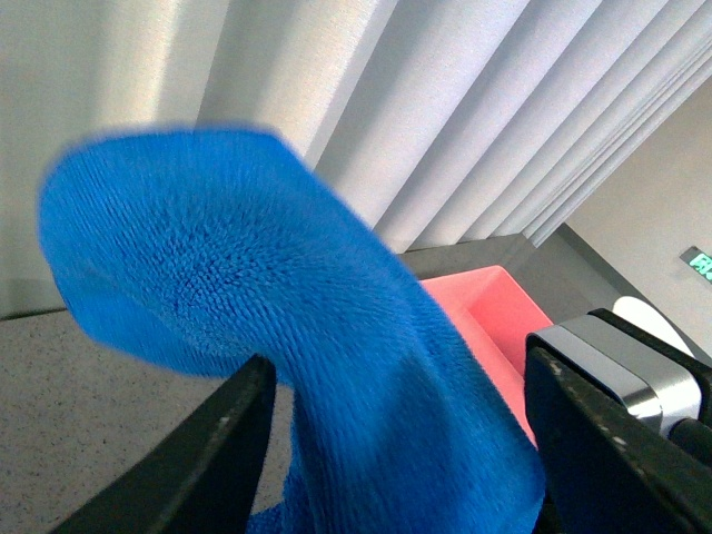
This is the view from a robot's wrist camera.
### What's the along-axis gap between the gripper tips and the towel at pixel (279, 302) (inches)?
0.4 inches.

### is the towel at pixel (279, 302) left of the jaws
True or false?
True.

